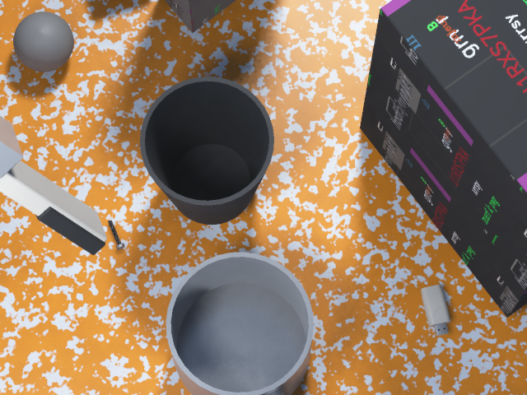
Estimate how far from the lens the plug near x=436, y=309 is. Use mm. Leave out the unit.
=> 1165
Range to the cup near x=207, y=147 in mm? Leave out the unit.
=> 1197
How far into the scene is the ball near x=43, y=41, counting from the camera in mm? Leave out the unit.
=> 1179
Tell me the distance between the camera and pixel x=191, y=139. Use mm. Leave out the unit.
=> 1182
how far away is pixel x=198, y=97 from the camera in this shot
Use mm. Leave out the unit.
=> 1129
